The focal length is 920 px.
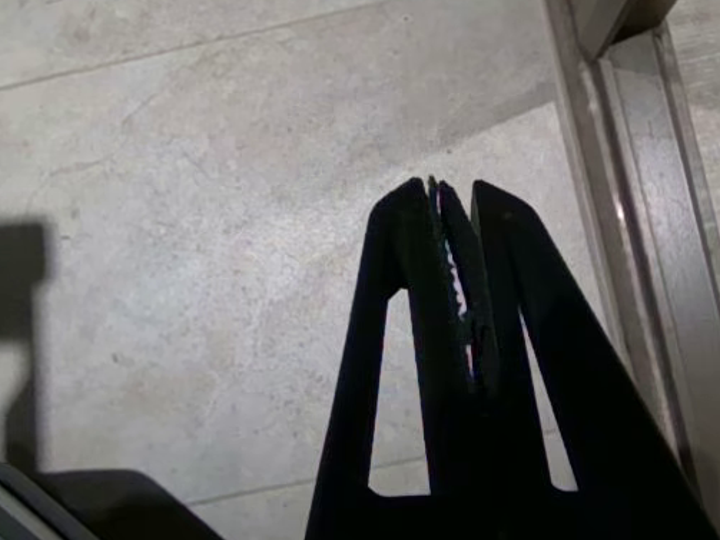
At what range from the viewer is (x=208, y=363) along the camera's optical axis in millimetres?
621

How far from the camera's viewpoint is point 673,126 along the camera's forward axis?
1.792ft

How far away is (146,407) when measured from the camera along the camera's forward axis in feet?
2.042

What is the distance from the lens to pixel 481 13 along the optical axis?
0.620 metres

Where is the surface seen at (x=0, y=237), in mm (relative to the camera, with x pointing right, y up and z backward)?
(-246, 23, -640)

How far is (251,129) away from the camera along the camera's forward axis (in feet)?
2.065

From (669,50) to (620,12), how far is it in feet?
0.325

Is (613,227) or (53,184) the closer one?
(613,227)

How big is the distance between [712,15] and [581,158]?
124 mm

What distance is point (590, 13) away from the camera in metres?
0.514

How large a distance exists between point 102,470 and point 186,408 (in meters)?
0.070

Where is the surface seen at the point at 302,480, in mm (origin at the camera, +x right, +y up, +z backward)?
(-37, -137, -612)

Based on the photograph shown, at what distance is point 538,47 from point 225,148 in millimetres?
221

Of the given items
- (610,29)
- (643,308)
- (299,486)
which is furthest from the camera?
(299,486)

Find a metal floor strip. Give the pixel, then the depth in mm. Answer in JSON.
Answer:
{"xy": [650, 202], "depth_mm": 543}

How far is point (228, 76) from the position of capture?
0.633 metres

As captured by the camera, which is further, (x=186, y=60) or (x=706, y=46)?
(x=186, y=60)

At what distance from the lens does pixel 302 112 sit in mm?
627
